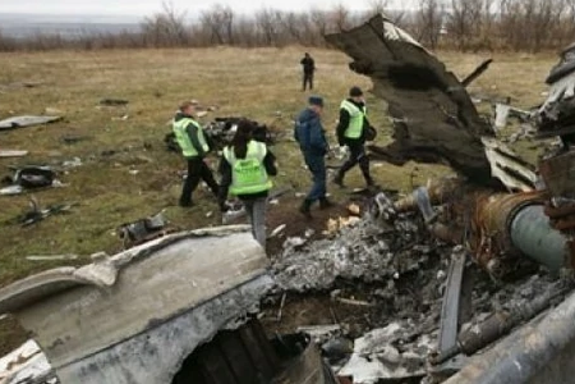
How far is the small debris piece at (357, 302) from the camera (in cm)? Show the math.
Opposite edges: (336, 300), (373, 305)
Actual span ≈ 32.1 cm
Apparent span = √((373 - 336)² + (305 - 300)²) = 37 px
Focal length ≈ 620 px
Depth = focal length · actual span / apparent span = 620 · 32.1 / 37 = 537.9 cm
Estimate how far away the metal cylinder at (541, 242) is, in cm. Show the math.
Opposite edges: (517, 212), (559, 271)
Actual span ≈ 35.6 cm
Apparent span = √((559 - 517)² + (271 - 212)²) = 72 px
Depth = focal length · actual span / apparent span = 620 · 35.6 / 72 = 306.6 cm
